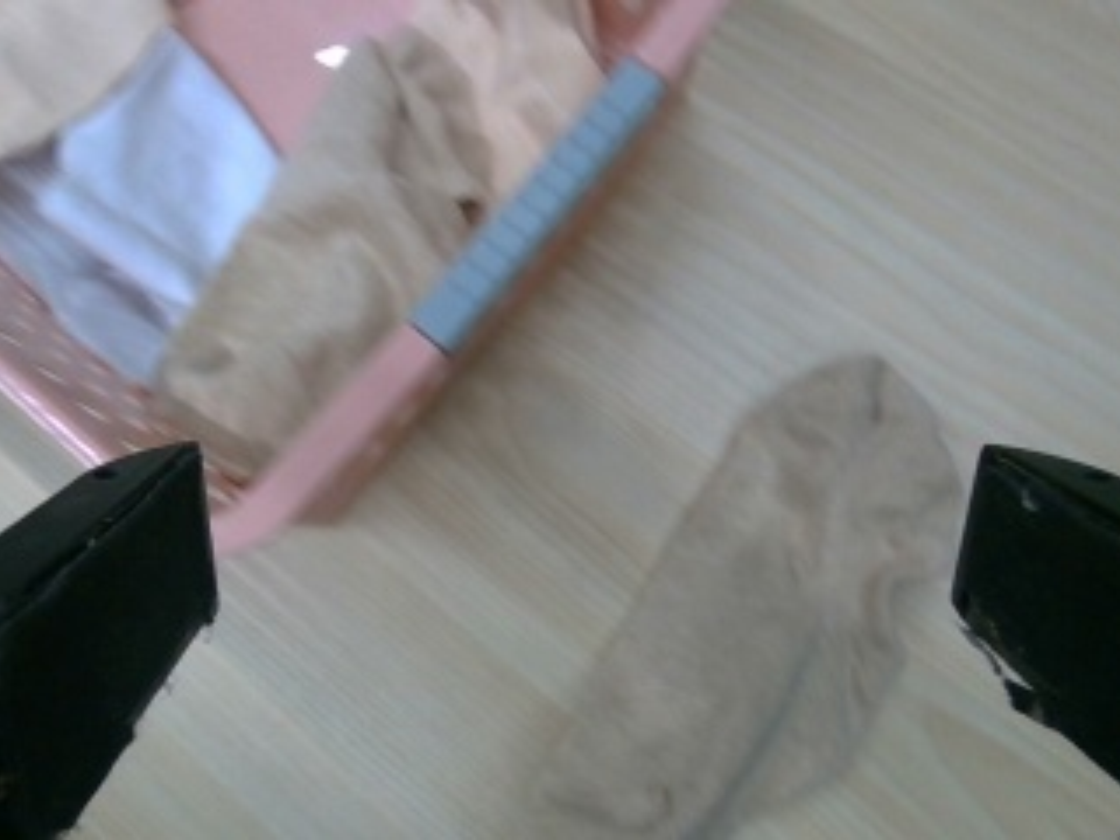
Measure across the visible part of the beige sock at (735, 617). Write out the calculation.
True span ~ 7.5 cm
Opposite edges: (653, 567), (880, 706)
Span in the image = sqrt((880 - 653)**2 + (706 - 567)**2) = 266 px
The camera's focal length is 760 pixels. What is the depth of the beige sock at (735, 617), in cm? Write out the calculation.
Distance = focal length * true span / span in the image = 760 * 7.5 / 266 = 21.4 cm
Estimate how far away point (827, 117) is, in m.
0.255
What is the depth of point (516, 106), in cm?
25.4
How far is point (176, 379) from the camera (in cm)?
20.1
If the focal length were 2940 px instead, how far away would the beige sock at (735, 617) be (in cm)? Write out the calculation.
Distance = focal length * true span / span in the image = 2940 * 7.5 / 266 = 82.9 cm
